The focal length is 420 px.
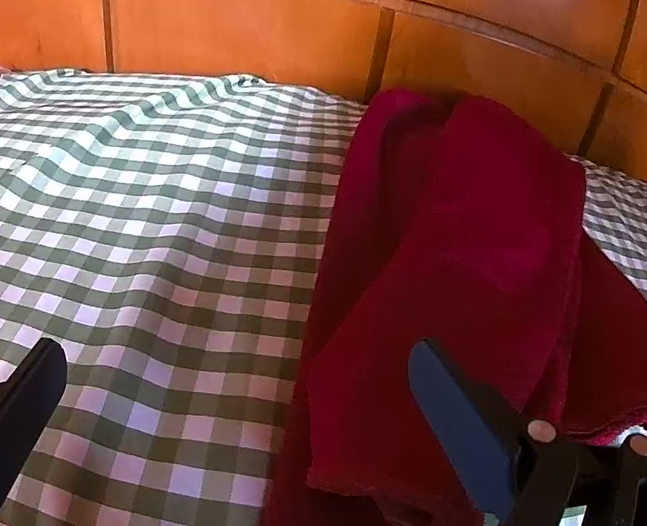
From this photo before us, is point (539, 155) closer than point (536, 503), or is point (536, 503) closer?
point (536, 503)

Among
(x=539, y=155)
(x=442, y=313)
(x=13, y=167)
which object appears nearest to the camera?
(x=442, y=313)

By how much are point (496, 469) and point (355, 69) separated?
51.9 cm

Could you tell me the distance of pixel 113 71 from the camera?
20.04 inches

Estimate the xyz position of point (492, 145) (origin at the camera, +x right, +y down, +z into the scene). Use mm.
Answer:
(157, -101, 348)

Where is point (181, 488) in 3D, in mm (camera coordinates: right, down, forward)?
(-58, 105, 163)

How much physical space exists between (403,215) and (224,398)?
0.181m

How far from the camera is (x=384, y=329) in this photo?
20.0cm

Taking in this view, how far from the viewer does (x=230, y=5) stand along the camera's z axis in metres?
0.450

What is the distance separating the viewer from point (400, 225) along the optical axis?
297 mm

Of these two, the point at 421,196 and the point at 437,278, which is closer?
the point at 437,278

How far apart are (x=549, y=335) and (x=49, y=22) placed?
69.8 cm

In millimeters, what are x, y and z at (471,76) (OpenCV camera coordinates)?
(209, -238, 496)

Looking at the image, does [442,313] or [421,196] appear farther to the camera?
[421,196]

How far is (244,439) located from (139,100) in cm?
35.0

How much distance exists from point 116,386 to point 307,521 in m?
0.115

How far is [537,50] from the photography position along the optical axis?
46.0cm

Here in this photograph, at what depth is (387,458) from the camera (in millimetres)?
153

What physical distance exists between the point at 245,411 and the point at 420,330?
0.314 feet

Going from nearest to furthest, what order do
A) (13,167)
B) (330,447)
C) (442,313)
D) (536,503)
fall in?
(536,503), (330,447), (442,313), (13,167)

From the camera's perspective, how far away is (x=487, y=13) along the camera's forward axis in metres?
0.436

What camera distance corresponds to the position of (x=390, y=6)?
0.445 metres

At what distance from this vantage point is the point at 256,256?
0.282 metres
